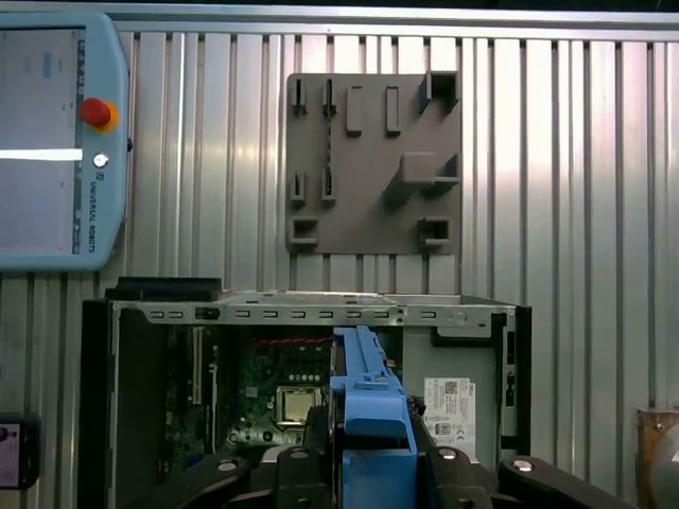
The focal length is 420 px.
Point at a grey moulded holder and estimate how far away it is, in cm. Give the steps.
Pixel: (373, 140)
Endpoints: (373, 75), (373, 253)
Span in pixels = 253 − 75 = 178 px
True span ≈ 21.3 cm
Depth = focal length × true span / span in pixels = 420 × 21.3 / 178 = 50.3 cm
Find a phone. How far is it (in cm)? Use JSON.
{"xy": [19, 428], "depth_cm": 48.4}
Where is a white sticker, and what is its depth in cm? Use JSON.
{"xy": [449, 397], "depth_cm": 34.7}
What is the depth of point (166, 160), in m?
0.508
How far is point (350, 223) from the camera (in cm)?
49.8
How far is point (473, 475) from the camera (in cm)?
10.6
